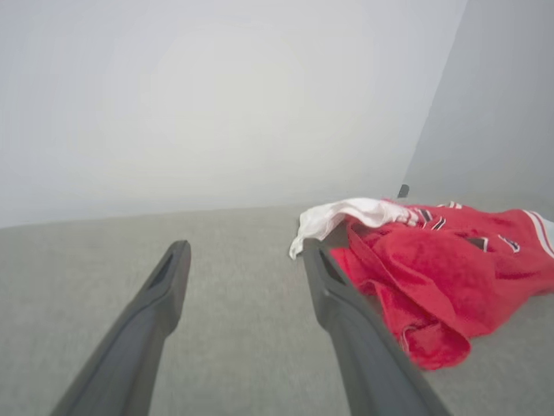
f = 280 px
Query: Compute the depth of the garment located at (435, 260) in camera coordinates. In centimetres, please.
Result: 25.6 centimetres
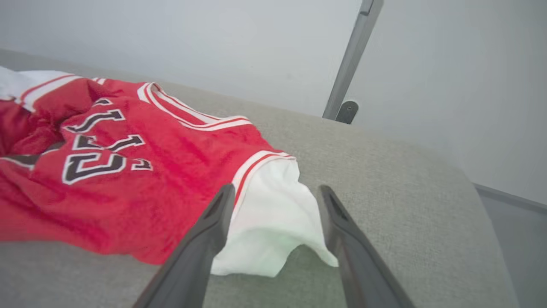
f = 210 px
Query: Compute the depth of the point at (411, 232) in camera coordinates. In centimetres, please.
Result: 24.2 centimetres
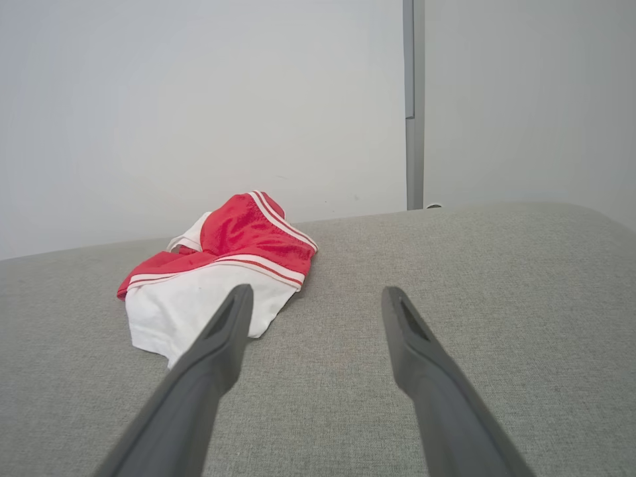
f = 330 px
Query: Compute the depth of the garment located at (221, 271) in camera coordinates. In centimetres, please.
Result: 28.3 centimetres
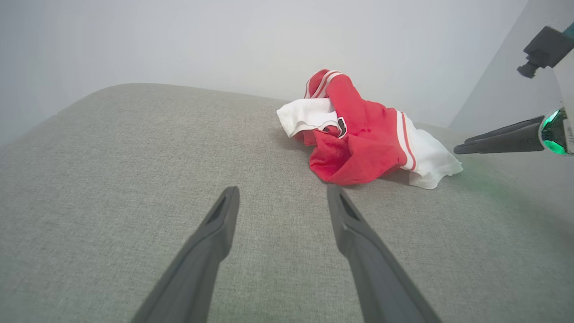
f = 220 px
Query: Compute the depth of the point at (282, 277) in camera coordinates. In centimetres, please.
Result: 17.8 centimetres
